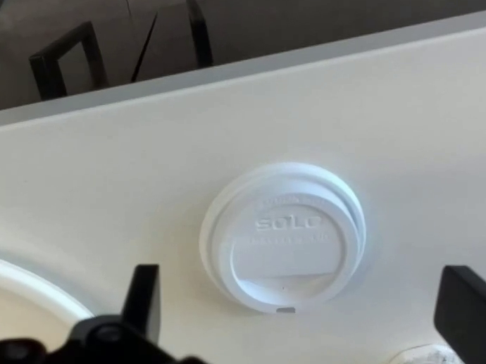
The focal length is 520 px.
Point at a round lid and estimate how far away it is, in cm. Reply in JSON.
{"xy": [283, 231], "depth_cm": 27.9}
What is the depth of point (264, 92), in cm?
25.3
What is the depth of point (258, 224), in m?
0.276
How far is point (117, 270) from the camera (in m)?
0.294
